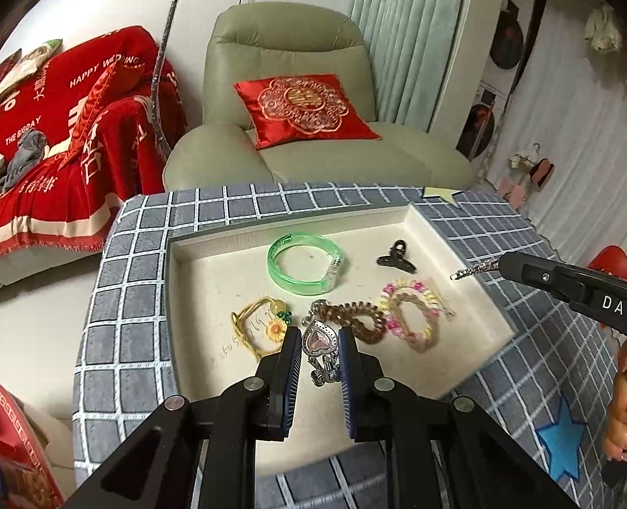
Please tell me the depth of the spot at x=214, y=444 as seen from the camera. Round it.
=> Maybe 5 cm.
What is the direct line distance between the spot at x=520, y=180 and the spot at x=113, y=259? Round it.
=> They're about 252 cm apart.
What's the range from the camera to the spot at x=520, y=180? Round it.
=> 164 cm or so.
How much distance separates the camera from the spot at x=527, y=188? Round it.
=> Estimated at 159 cm.
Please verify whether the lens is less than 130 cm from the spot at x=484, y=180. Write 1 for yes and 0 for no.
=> 0
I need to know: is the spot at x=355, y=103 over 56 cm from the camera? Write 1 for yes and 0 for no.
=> 1
